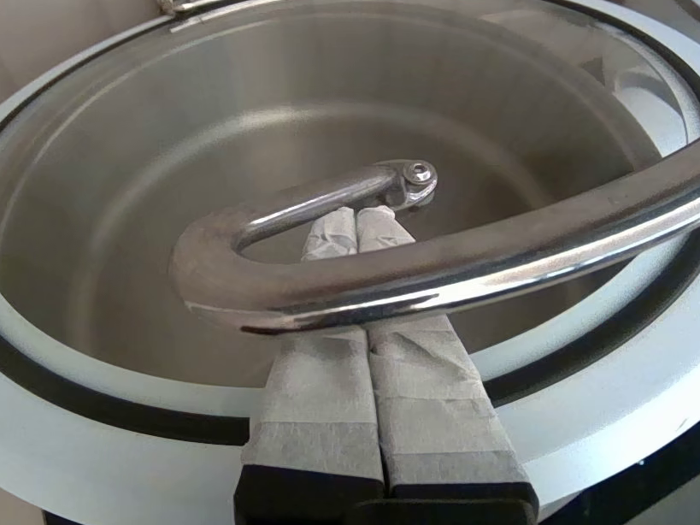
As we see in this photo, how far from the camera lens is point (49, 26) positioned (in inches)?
14.21

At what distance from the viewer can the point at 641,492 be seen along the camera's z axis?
0.974 ft

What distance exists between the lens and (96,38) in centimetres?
38.1

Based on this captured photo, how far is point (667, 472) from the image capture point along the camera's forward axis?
0.30 m

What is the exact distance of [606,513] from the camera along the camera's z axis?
0.29m
